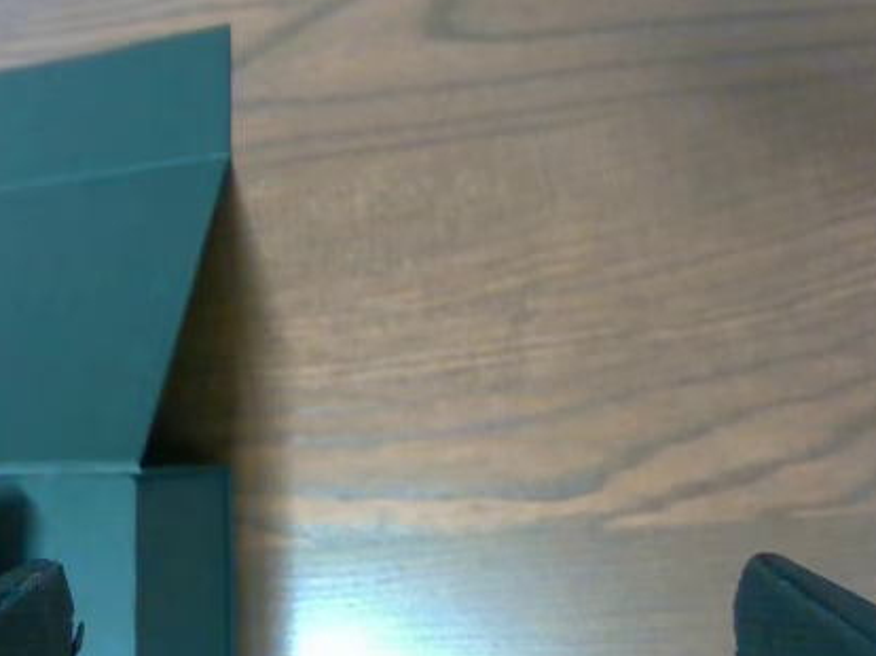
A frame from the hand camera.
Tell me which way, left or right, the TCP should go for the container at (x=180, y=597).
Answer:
Left!
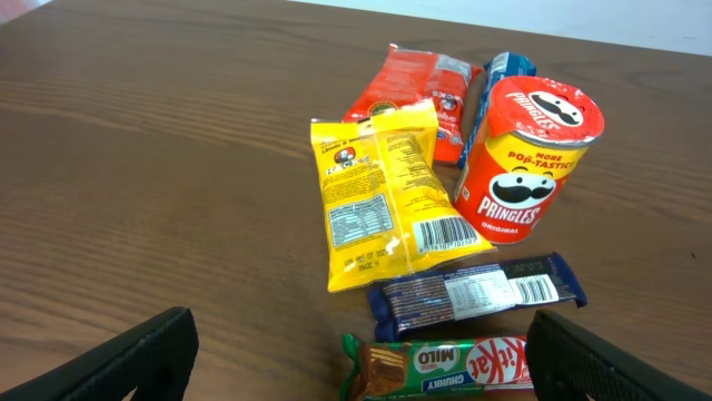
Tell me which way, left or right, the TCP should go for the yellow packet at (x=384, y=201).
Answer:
Right!
